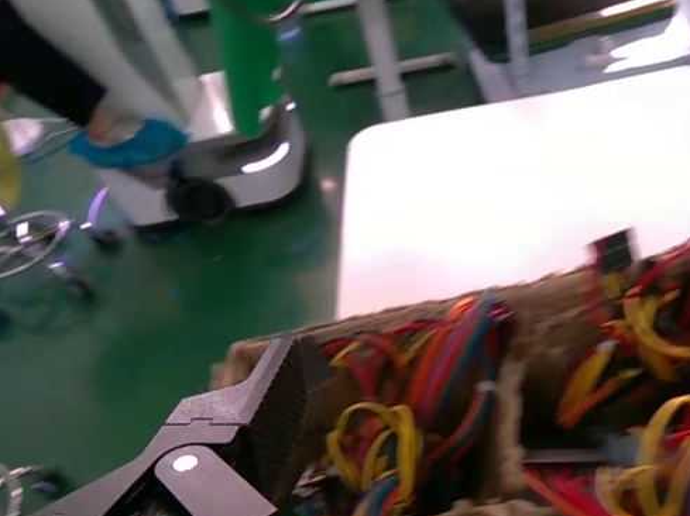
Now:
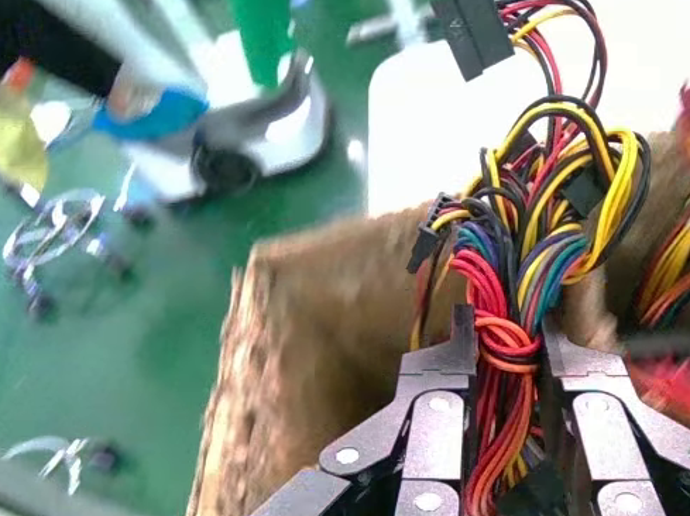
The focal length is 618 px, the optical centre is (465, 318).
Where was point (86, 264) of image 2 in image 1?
[47, 282]
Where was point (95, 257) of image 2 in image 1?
[57, 275]
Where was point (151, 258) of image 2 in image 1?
[115, 281]
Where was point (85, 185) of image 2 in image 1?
[54, 205]
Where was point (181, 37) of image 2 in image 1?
[166, 69]
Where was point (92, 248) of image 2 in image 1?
[55, 267]
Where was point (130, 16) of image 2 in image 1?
[117, 45]
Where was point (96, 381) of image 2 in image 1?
[47, 403]
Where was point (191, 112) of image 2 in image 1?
[169, 143]
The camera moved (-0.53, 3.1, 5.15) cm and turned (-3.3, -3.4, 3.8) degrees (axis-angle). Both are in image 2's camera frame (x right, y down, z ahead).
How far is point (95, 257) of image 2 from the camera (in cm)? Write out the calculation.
Same point in image 1: (57, 275)
Lens distortion: small
Corrected for the turn = (57, 275) rotated by (3.3, 3.4, -3.8) degrees = (103, 266)
Disparity in y = 266 - 257 = 9 px, too small to triangulate
Estimated depth ≈ 206.5 cm
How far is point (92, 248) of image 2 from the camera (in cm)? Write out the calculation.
Same point in image 1: (55, 267)
Lens distortion: small
Corrected for the turn = (55, 267) rotated by (3.3, 3.4, -3.8) degrees = (100, 259)
Disparity in y = 259 - 248 = 11 px
Pixels from centre = 259 - 318 = -59 px
Depth = (focal length · move down - pixels from centre · move ahead) / disparity = (618 · 3.1 - (-59) · 5.15) / 11 = (1915.8 - (-303.85)) / 11 = 2219.65 / 11 = 201.8 cm
